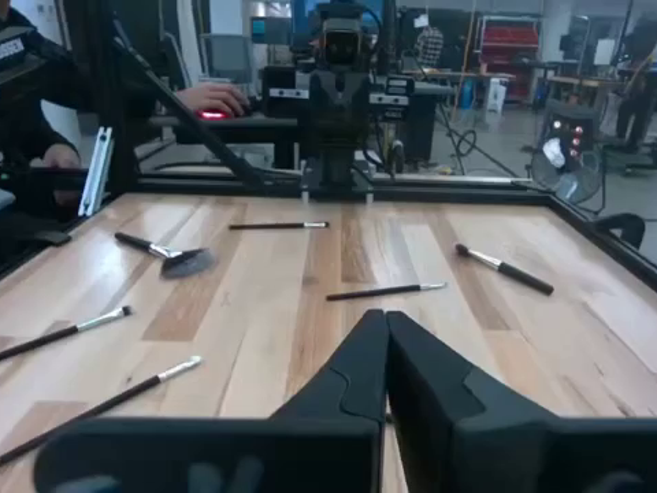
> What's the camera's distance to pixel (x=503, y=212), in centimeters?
about 73 cm
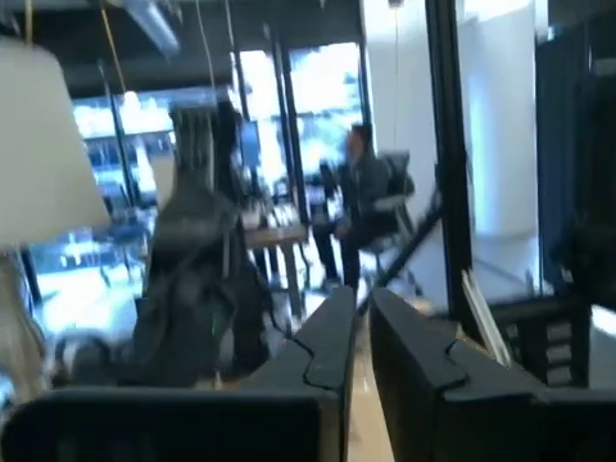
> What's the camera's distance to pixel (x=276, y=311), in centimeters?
about 73 cm
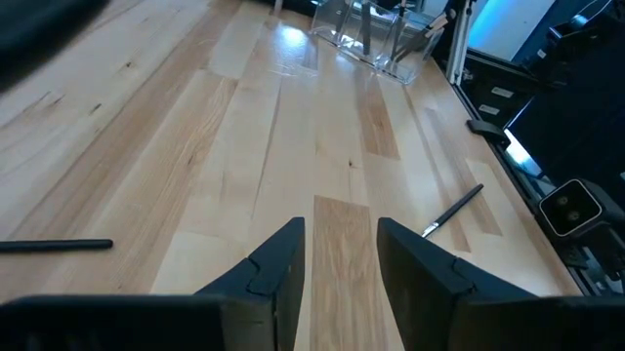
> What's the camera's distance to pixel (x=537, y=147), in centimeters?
about 226 cm
